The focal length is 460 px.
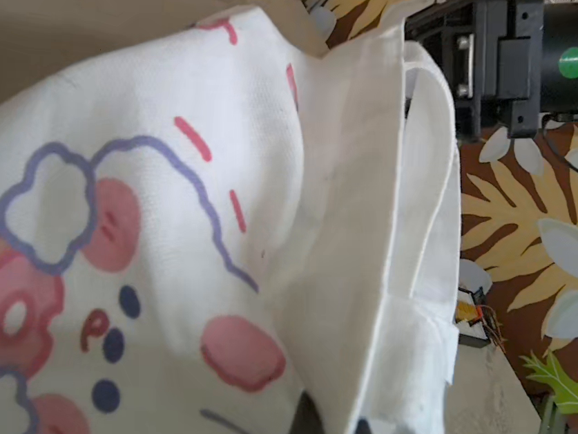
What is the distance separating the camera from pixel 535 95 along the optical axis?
20.0 cm

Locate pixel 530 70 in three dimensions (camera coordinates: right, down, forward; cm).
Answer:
(11.0, -6.2, 19.5)

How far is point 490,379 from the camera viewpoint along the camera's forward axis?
23.50 inches

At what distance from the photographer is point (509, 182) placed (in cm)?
68.1

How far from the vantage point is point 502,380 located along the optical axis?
617mm

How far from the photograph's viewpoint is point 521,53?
19.3 centimetres

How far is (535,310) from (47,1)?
71.3 cm

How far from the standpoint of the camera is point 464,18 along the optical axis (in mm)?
194

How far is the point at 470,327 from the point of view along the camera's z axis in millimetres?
589

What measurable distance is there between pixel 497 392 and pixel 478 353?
0.046m

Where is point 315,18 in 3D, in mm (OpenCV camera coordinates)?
(54, -360, 856)

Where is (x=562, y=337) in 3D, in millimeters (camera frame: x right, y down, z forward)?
(405, 164, 673)

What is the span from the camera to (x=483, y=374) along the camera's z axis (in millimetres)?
588

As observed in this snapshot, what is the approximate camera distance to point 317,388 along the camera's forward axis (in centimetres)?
9.6
